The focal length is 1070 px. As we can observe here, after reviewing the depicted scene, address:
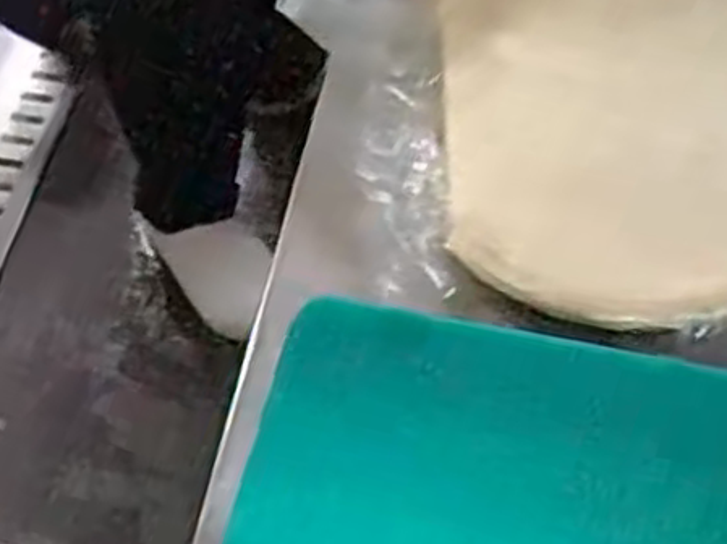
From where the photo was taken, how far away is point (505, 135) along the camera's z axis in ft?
1.313

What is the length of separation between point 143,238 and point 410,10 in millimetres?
1025

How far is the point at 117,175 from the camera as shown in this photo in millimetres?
1464

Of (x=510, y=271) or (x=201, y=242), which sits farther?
(x=201, y=242)

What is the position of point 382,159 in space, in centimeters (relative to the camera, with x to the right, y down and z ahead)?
(0.7, -4.1, 38.9)

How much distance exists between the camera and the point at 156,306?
141.8 centimetres

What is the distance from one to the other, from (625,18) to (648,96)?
4.3cm

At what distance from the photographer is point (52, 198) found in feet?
4.871

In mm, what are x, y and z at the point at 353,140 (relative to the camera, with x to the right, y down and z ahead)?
(-4, -48, 397)

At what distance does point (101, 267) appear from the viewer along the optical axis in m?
1.446

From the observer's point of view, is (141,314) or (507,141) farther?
(141,314)

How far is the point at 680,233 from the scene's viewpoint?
0.370 meters

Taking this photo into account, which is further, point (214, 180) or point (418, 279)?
point (214, 180)

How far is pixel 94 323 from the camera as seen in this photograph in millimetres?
1432

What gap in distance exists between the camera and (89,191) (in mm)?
1472

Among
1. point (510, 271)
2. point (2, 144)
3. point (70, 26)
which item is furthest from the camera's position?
point (2, 144)

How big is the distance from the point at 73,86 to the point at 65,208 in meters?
0.169

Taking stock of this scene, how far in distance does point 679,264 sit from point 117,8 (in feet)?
3.647

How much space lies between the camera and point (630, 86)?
1.321 feet

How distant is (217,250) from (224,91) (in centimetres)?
20.2

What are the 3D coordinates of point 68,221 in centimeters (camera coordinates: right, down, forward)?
(-40.2, -6.9, 146.9)

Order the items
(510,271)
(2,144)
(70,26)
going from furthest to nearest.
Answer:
(2,144), (70,26), (510,271)

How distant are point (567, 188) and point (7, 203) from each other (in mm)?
1254
